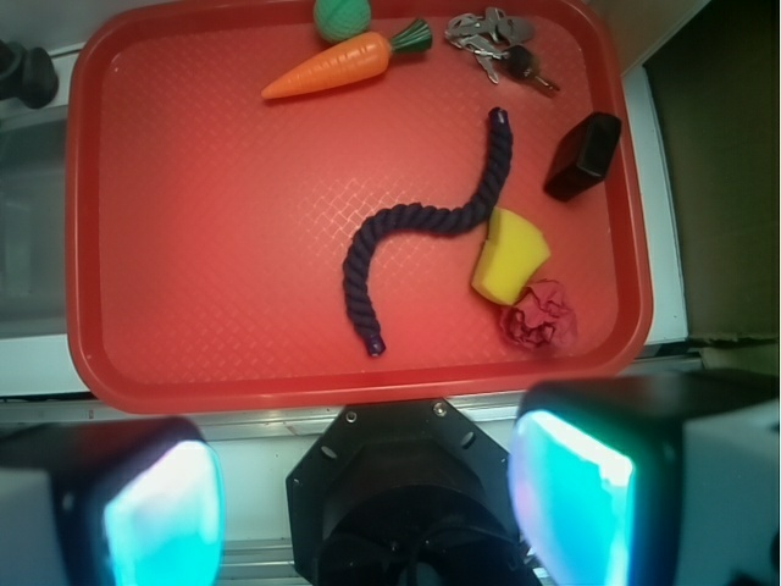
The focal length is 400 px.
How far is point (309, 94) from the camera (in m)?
0.302
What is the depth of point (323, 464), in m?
0.253
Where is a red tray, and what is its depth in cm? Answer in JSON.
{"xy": [111, 221], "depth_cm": 29.3}
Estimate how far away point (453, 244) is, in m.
0.295
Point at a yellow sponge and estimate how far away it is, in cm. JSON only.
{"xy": [508, 256], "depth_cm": 27.6}
